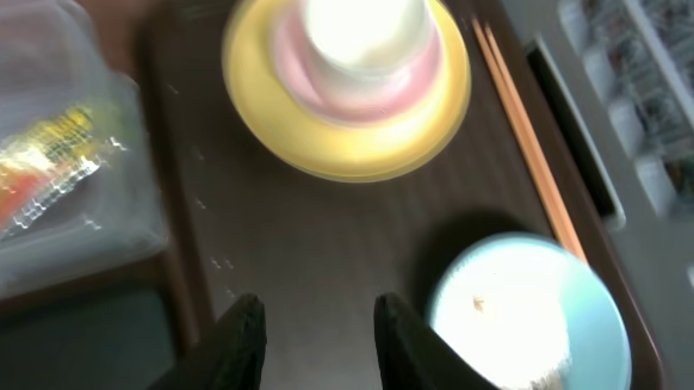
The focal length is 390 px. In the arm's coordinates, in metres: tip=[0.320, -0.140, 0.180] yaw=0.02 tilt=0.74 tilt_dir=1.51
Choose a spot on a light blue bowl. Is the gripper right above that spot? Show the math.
Light blue bowl: pixel (600, 348)
Spot straight below the gripper: (293, 295)
Gap right in the image ≈ 0.200 m
Gap up in the image ≈ -0.032 m
Image right, in the arm's axes = (cos(yaw), sin(yaw)) = (cos(0.02), sin(0.02)) = (1.000, 0.020)
Image up, in the arm's axes = (-sin(yaw), cos(yaw)) = (-0.020, 1.000)
Move = gap right * image right + gap up * image up = 0.200 * (1.000, 0.020) + (-0.032) * (-0.020, 1.000) = (0.201, -0.028) m
New position = tip + move = (0.320, -0.140) + (0.201, -0.028) = (0.521, -0.168) m
Length of the move = sqrt(0.201^2 + (-0.028)^2) = 0.203 m
Lined up (within 0.02 m)? 0.203 >= 0.02, so no
